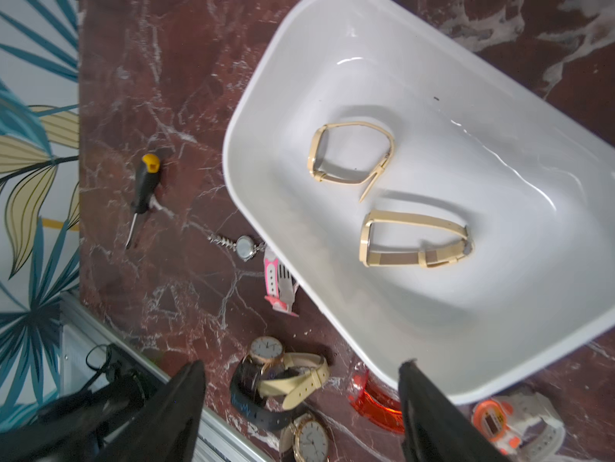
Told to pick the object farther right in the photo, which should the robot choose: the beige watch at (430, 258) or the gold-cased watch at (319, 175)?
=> the beige watch
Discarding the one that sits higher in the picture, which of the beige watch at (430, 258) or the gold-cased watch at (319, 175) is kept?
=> the beige watch
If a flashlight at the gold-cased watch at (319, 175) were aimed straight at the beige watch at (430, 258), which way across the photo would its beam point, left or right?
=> right
